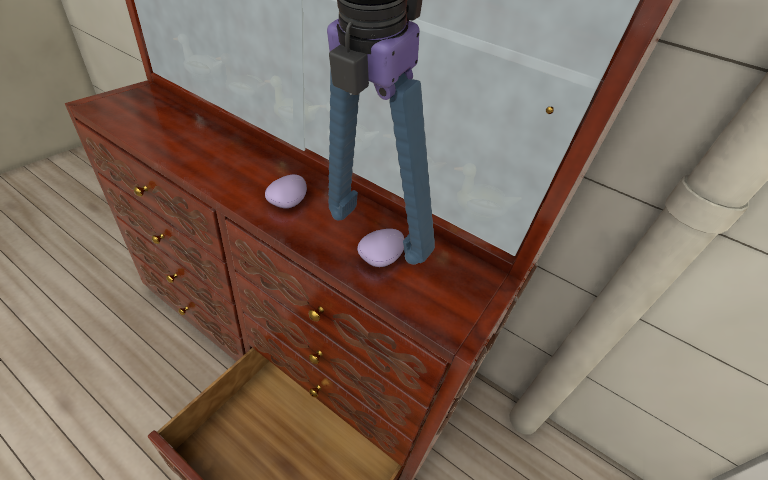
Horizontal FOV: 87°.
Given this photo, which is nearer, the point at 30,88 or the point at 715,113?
the point at 715,113

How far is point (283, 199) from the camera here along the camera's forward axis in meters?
0.730

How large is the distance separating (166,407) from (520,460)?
98.4 centimetres

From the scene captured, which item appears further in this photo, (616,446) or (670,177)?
(616,446)

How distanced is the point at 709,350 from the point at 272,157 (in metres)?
0.984

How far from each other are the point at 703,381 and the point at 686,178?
0.500 m

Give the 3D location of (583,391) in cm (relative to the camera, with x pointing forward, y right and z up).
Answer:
(108.8, 53.1, -40.3)

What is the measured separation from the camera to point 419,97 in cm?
43.0

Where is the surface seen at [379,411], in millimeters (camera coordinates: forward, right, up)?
(801, -9, -336)

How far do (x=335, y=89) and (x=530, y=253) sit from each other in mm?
396

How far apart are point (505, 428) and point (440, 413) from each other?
630mm

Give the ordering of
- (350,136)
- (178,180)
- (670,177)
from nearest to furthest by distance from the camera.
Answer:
(350,136)
(670,177)
(178,180)

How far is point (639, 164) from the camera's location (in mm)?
726

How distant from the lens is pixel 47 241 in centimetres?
148.6

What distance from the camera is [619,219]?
31.40 inches

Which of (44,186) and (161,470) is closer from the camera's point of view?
(161,470)

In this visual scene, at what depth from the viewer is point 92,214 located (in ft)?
5.286

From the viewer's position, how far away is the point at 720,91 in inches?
24.09

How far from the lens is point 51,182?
171.7 centimetres

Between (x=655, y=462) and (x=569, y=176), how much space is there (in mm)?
964

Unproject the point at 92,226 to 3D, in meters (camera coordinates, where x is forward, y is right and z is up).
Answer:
(1.565, -1.116, 0.052)

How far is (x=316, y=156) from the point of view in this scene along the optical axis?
0.848 metres

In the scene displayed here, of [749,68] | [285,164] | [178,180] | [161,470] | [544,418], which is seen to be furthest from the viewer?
[544,418]
